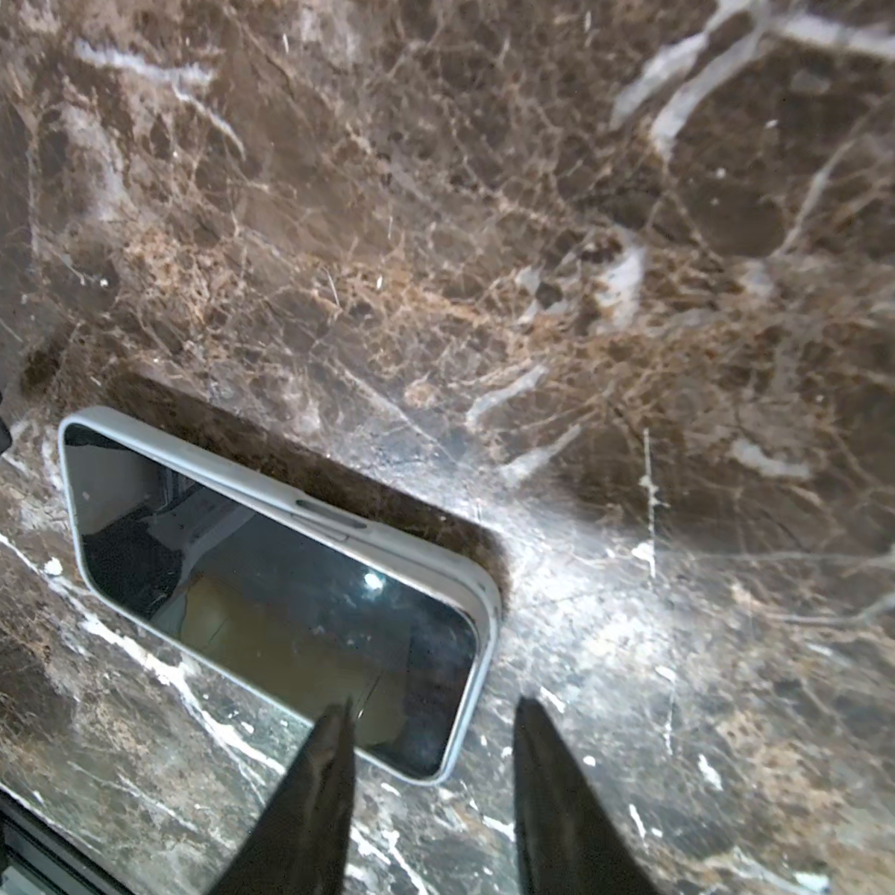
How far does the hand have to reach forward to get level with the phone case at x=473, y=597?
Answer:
Close to 3.4 cm.
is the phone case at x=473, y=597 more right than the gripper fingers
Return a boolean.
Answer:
True
